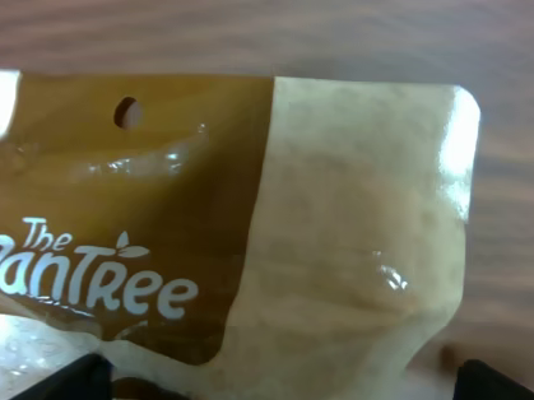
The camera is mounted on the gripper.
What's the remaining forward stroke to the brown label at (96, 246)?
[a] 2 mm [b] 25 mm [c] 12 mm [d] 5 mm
[b] 25 mm
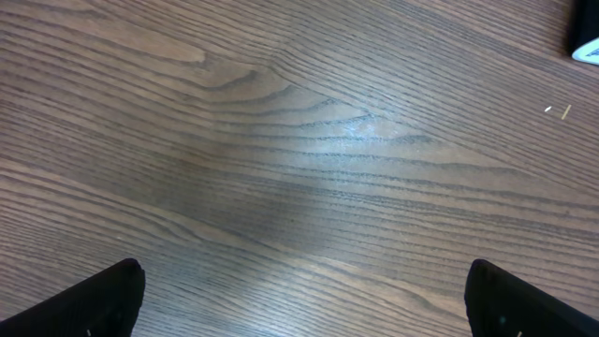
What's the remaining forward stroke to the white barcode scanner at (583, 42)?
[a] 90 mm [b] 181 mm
[b] 181 mm
